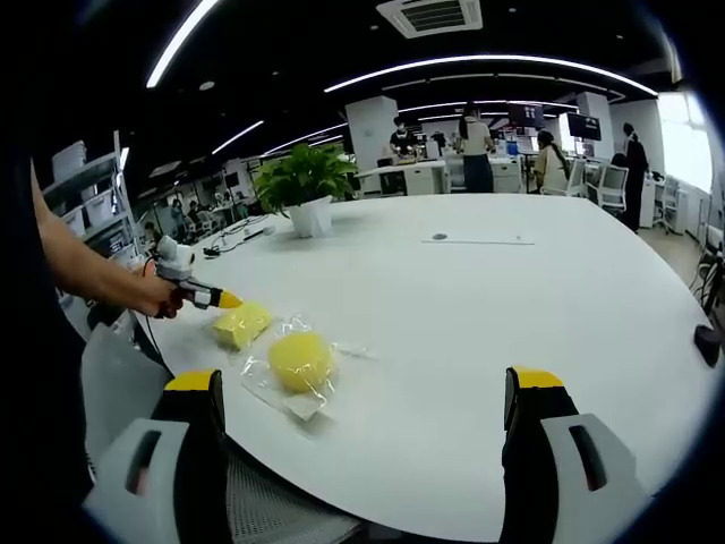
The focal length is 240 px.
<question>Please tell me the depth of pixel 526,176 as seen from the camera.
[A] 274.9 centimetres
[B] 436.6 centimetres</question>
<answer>A</answer>
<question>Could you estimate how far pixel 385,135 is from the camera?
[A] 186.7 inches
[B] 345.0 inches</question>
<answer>A</answer>
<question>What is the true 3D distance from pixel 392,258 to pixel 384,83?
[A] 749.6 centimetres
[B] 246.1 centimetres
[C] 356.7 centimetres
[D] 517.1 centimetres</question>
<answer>D</answer>
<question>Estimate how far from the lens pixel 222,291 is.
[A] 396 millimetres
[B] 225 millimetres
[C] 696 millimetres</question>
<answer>A</answer>
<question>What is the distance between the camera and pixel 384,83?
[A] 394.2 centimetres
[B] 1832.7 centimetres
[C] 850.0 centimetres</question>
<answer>A</answer>
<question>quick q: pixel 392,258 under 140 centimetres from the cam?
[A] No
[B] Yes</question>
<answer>B</answer>
